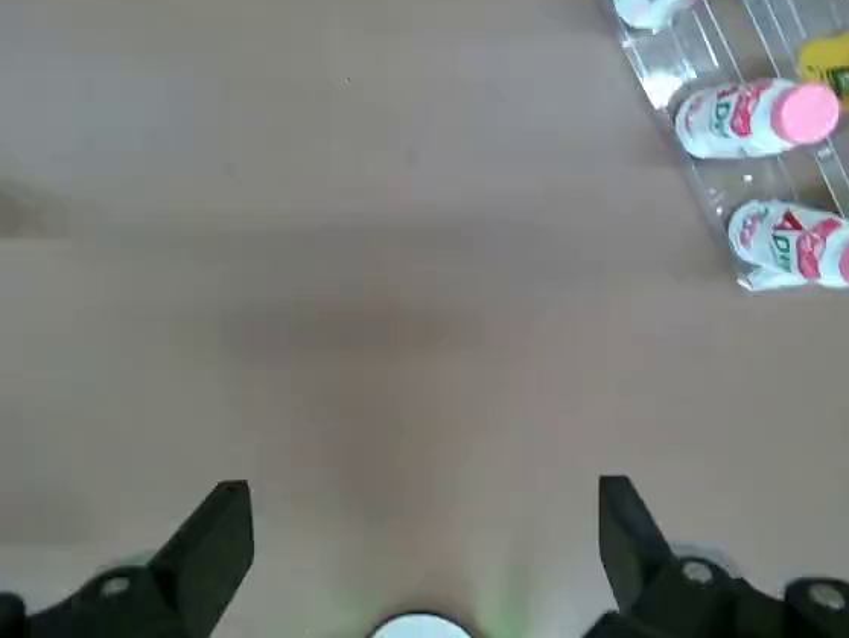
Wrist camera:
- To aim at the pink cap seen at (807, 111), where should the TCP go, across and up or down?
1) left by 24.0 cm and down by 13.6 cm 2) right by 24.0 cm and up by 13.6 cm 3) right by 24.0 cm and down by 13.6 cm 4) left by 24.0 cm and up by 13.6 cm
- 2)
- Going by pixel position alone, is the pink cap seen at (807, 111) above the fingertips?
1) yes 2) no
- 1)
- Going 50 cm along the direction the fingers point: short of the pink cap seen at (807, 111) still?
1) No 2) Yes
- 1)
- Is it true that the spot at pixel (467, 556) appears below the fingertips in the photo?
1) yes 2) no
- 1)
